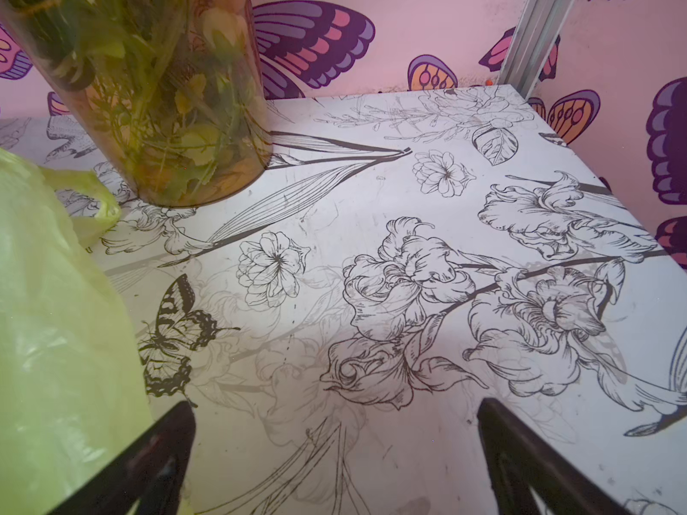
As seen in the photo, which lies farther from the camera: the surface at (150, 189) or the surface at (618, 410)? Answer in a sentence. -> Between the surface at (150, 189) and the surface at (618, 410), the more distant from the lens is the surface at (150, 189).
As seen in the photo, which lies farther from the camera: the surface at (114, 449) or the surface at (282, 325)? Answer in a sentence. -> Between the surface at (114, 449) and the surface at (282, 325), the more distant from the lens is the surface at (282, 325).
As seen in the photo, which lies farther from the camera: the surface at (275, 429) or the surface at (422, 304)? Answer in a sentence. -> Between the surface at (275, 429) and the surface at (422, 304), the more distant from the lens is the surface at (422, 304).
